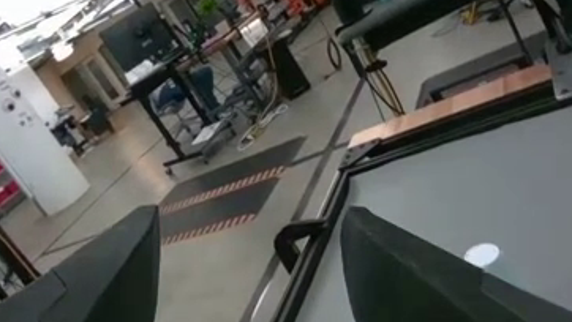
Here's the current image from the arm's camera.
Give me the depth of point (112, 37).
=> 3.93 meters from the camera.
what is distance of point (179, 245) to the camera
=> Maybe 3.22 meters.
Can you tell how far point (188, 212) is from the camera?
=> That's 3.62 meters.
If you stretched a string from point (112, 37) straight to point (188, 212), how long would it be?
=> Around 1.56 meters.
Would you say point (509, 111) or point (261, 141) is farther from the camera?
=> The farther one is point (261, 141).
What is the depth value of point (410, 161)?
=> That's 0.77 meters.
How far does point (329, 104) lie from the point of view of this shot?
=> 3.97 meters, roughly.
